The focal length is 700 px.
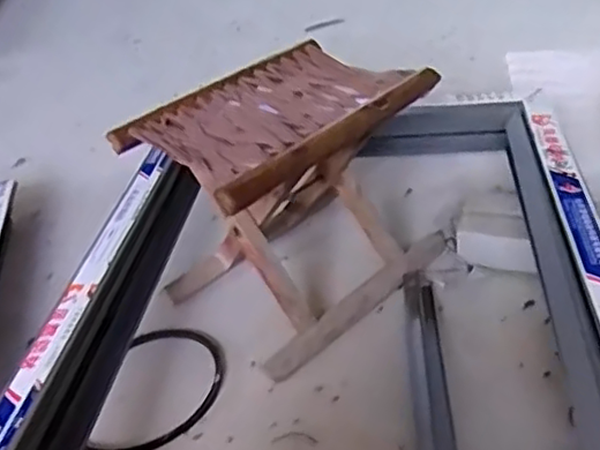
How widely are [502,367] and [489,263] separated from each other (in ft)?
0.56

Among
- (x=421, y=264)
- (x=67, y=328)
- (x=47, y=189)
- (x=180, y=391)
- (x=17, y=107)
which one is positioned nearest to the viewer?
(x=67, y=328)

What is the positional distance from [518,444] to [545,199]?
27.7 cm

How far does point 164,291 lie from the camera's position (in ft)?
3.05

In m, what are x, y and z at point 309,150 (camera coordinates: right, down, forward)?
(0.010, -0.077, 0.719)

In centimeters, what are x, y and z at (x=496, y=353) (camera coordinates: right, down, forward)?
(22.7, 14.9, 79.8)

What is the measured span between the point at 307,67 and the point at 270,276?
274 millimetres

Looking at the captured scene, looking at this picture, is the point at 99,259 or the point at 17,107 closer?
the point at 99,259

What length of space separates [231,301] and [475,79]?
76.4cm

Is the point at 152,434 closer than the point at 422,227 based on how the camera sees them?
Yes

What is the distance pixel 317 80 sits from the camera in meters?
0.86

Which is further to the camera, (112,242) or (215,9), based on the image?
(215,9)

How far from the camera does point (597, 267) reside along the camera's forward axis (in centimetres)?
68.9

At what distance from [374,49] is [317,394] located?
1027 mm

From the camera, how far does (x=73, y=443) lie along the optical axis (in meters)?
0.67

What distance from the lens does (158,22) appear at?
1.93 meters

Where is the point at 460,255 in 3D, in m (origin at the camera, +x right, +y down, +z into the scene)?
(0.212, 0.040, 0.913)

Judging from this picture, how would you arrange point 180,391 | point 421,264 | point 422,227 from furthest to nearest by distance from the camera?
point 422,227 > point 421,264 > point 180,391

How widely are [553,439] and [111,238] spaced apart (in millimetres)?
539

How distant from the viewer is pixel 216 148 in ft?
2.47

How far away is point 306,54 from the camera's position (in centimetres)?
92.9

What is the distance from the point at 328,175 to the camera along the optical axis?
88.5cm

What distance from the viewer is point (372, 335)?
0.84 metres
